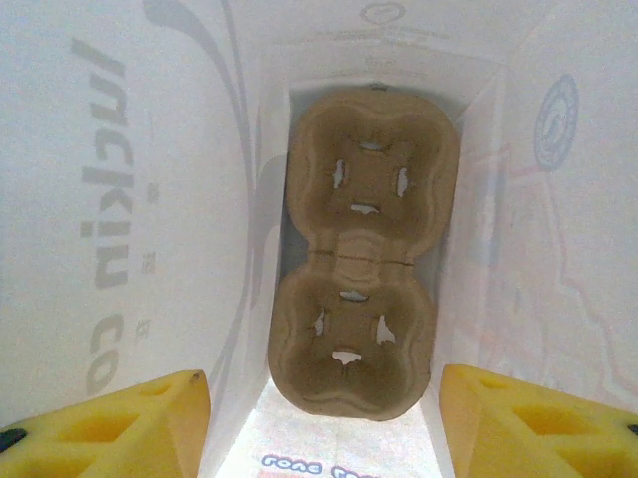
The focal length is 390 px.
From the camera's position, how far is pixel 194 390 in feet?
0.28

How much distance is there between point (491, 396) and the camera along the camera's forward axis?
0.07 meters

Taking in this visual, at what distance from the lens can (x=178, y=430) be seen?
0.08m

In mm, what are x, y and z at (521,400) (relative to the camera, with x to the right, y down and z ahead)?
(38, 30, 72)

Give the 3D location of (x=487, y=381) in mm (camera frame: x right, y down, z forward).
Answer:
(35, 30, 81)

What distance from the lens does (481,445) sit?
72 millimetres

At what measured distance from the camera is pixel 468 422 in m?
0.08

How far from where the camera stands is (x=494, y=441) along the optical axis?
0.219ft

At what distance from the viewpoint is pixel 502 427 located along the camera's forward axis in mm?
64

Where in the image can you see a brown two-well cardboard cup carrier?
(361, 249)

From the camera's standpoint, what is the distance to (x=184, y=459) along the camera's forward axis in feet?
0.26
